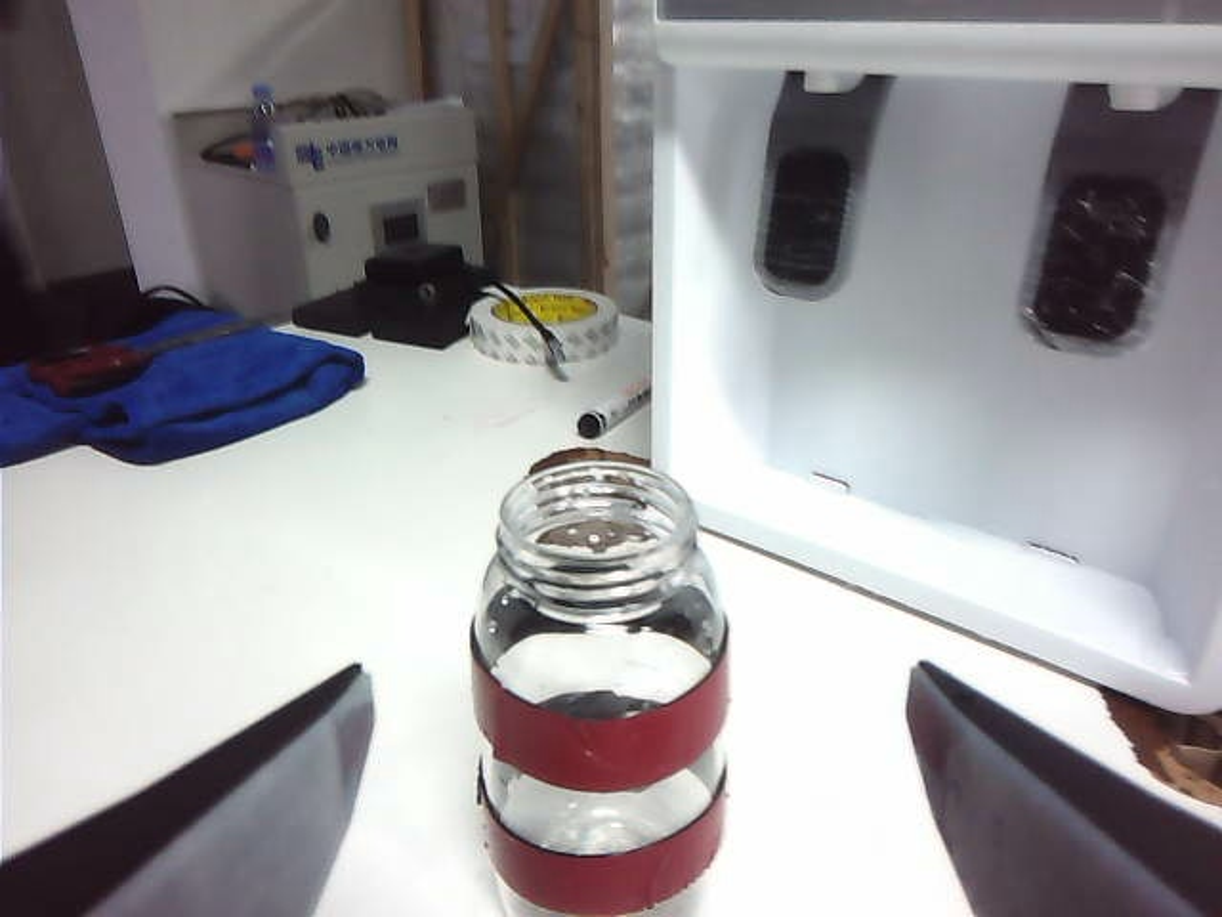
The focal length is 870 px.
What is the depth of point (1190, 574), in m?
0.313
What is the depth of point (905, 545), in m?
0.382
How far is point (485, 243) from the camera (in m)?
2.432
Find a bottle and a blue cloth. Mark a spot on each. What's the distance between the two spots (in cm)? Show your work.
Bottle: pixel (600, 625), depth ≈ 18.1 cm
Blue cloth: pixel (214, 392), depth ≈ 51.9 cm
Offset in the image plane ≈ 24.9 cm
Depth offset = 51.9 - 18.1 = 33.8 cm
Total distance = √(offset in the image plane² + depth offset²) = √(24.9² + 33.8²) = 42.0 cm
